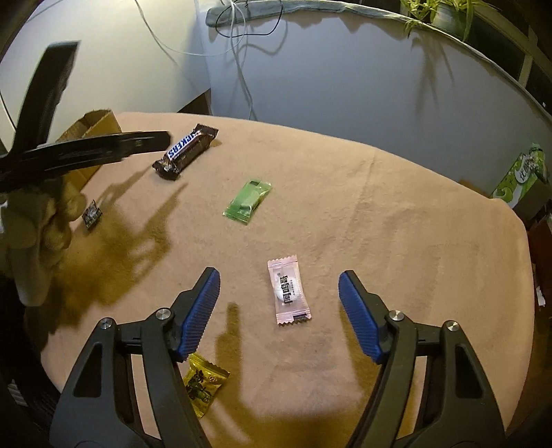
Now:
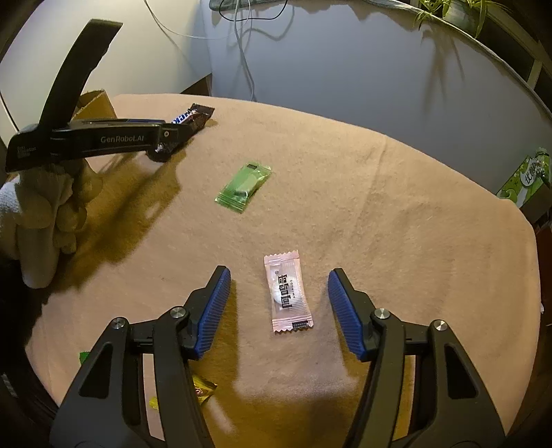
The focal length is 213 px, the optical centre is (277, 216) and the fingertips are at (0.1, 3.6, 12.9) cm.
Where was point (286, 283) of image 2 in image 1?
[287, 282]
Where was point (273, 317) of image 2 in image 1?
[276, 311]
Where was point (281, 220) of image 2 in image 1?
[281, 230]
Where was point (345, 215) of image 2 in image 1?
[336, 223]
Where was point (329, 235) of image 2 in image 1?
[323, 240]
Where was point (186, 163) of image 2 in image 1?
[194, 181]
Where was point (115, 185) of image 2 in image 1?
[129, 201]
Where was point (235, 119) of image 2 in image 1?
[237, 139]
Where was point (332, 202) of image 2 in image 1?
[325, 213]
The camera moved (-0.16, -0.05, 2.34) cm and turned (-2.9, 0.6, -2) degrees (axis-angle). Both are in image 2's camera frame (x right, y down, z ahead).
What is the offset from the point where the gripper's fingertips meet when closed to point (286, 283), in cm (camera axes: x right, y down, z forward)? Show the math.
Match in image 1: (287, 282)
Lens distortion: small
Without the rotation = (287, 282) rotated by (2.9, -0.6, 2) degrees = (283, 271)
Parallax in y = 271 - 283 = -12 px
Pixels from centre = 271 - 216 = 55 px
Depth = (focal length * move down - pixels from centre * move ahead) / parallax = (213 * (-0.05) - 55 * 2.34) / (-12) = (-10.65 - 128.7) / (-12) = -139.35 / (-12) = 11.6 cm
Right of the camera = (x - centre x) * depth / focal length = (286 - 277) * 11.6 / 213 = 0.5 cm
Down from the camera = (y - centre y) * depth / focal length = (283 - 216) * 11.6 / 213 = 3.6 cm
Offset = (right, down, depth) - fingertips = (0.5, 3.6, 11.6) - (0.1, 3.6, 12.9) = (0.4, 0.0, -1.3) cm
If I closed now, would that point be between the fingertips? yes
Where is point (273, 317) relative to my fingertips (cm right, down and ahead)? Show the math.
Match in image 1: (276, 311)
Lens distortion: small
Without the rotation = (276, 311) rotated by (2.9, -0.6, 2) degrees = (271, 298)
Parallax in y = 298 - 317 = -19 px
Pixels from centre = 298 - 216 = 82 px
Depth = (focal length * move down - pixels from centre * move ahead) / parallax = (213 * (-0.05) - 82 * 2.34) / (-19) = (-10.65 - 191.88) / (-19) = -202.53 / (-19) = 10.7 cm
Right of the camera ~ -0.2 cm
Down from the camera ~ 5.5 cm
Offset = (right, down, depth) - fingertips = (-0.2, 5.5, 10.7) - (0.1, 3.6, 12.9) = (-0.3, 1.9, -2.2) cm
If I closed now, would that point be between the fingertips? maybe
